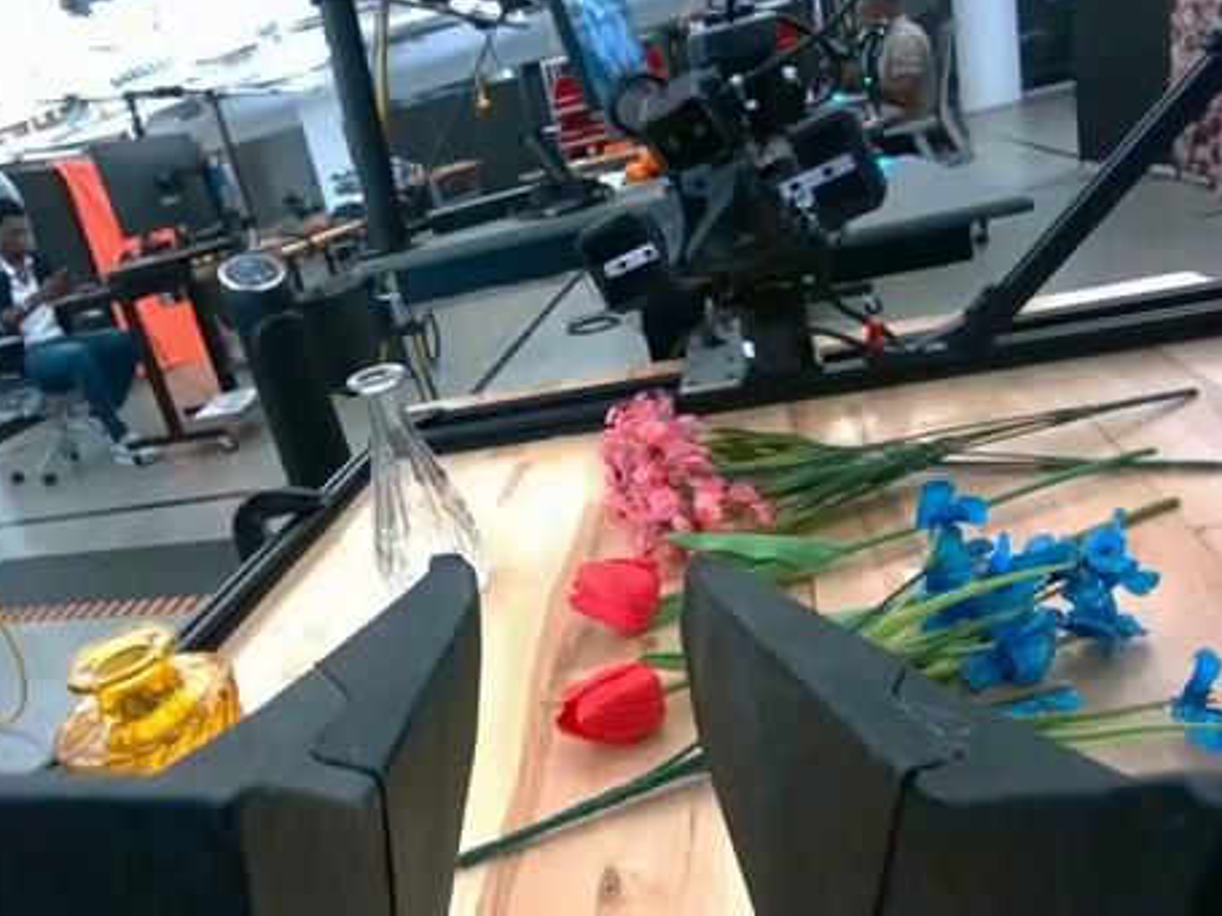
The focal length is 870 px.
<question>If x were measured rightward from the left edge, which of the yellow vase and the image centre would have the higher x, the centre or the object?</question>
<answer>the centre</answer>
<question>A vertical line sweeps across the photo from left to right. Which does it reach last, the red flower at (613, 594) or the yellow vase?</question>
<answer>the red flower</answer>
